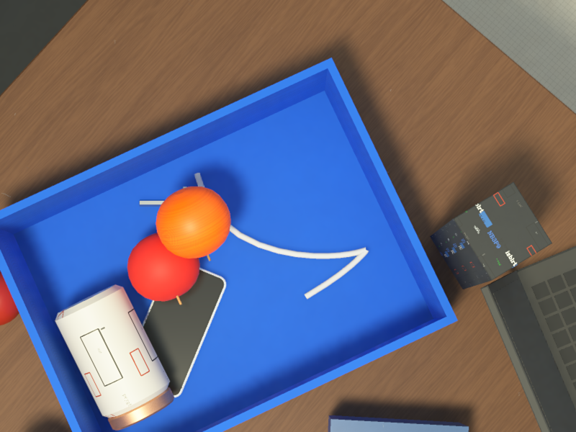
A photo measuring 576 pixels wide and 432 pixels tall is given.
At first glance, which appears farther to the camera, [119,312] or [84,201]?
[84,201]

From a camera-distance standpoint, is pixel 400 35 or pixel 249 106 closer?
pixel 249 106

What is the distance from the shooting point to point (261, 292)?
1.412m

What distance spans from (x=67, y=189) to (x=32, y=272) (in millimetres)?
146

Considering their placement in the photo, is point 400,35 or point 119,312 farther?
point 400,35

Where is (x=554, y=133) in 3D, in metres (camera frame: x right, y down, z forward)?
(0.300, -0.093, 1.433)

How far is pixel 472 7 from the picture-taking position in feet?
6.974

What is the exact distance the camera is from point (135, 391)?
1317mm

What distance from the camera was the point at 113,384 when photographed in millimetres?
1316

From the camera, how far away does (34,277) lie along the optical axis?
141.4 cm

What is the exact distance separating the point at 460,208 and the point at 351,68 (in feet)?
0.659

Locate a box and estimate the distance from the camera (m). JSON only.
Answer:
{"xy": [490, 237], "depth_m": 1.218}

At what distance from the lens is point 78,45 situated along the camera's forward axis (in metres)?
1.443

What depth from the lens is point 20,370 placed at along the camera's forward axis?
1.406m

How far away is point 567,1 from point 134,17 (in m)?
0.945

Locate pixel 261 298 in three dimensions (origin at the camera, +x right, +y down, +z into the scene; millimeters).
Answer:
(-30, 91, 1411)

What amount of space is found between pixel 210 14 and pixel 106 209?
0.823 ft

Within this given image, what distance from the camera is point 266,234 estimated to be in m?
1.419
